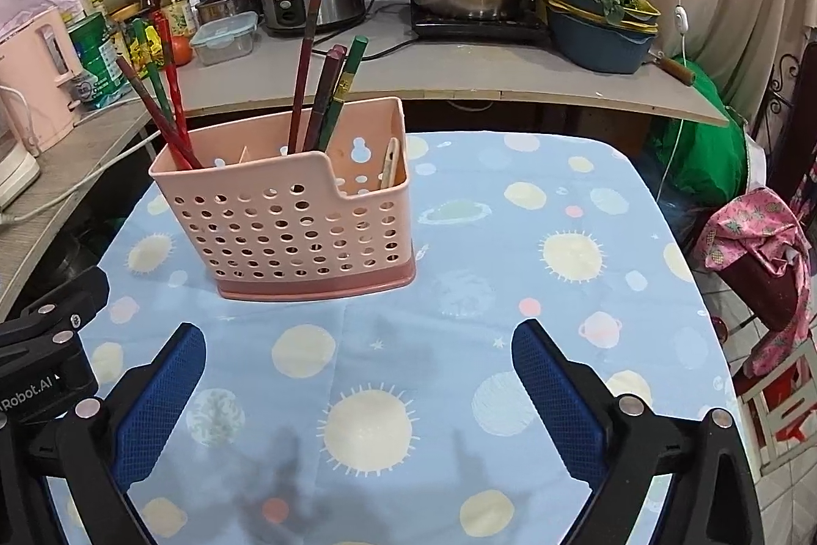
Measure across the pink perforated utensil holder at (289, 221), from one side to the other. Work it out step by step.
Real size ≈ 15.6 cm
Edges: (272, 114), (299, 300)
Apparent size = sqrt((299 - 272)^2 + (300 - 114)^2) = 188 px
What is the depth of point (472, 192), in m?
0.391
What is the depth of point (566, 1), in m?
0.500
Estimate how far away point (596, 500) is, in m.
0.039
